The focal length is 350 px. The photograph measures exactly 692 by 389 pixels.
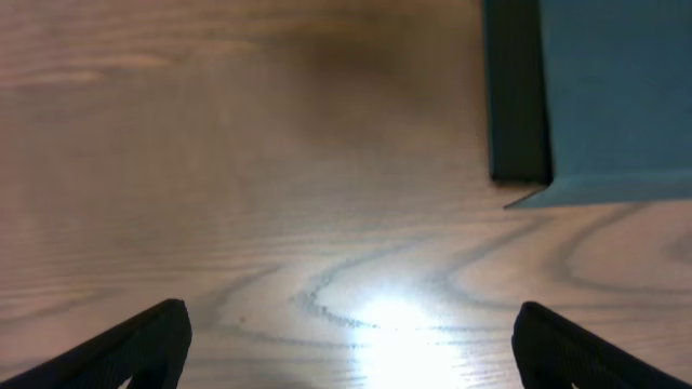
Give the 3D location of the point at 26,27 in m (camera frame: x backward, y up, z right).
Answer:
(-0.291, 0.140, -0.269)

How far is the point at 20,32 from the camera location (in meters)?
0.291

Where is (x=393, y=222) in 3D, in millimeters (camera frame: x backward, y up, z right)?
(-288, -22, 36)

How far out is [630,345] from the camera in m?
0.286

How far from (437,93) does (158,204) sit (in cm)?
24.9

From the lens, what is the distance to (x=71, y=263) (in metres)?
0.302

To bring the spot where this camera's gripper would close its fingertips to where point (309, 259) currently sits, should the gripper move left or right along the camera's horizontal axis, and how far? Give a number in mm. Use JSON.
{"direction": "left", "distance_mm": 31}

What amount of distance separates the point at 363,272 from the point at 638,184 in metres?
0.194

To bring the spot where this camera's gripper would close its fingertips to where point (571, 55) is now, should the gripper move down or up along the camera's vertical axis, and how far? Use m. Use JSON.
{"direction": "up", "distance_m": 0.111}

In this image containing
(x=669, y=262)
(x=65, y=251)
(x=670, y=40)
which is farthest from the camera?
(x=65, y=251)

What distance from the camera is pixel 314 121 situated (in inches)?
11.27

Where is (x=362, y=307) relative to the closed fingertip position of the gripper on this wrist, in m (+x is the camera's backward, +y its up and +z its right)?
(-0.198, -0.060, 0.013)

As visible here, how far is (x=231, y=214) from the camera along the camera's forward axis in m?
0.294

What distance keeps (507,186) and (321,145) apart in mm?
154

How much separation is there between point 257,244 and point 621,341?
311 mm

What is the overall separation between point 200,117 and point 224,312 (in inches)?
6.55

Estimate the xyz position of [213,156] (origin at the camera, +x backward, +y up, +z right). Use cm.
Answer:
(-29.1, 3.2, -11.2)

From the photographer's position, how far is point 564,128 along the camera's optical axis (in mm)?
195

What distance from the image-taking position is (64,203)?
0.981 feet

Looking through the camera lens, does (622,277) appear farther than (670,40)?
Yes

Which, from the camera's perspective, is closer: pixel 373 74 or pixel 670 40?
pixel 670 40

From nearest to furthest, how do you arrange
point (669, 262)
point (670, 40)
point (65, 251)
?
point (670, 40)
point (669, 262)
point (65, 251)

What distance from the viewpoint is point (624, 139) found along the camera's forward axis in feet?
0.638

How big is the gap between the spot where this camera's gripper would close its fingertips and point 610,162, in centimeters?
18.7

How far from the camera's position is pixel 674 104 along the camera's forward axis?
19.2 centimetres

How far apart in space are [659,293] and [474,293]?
149 millimetres
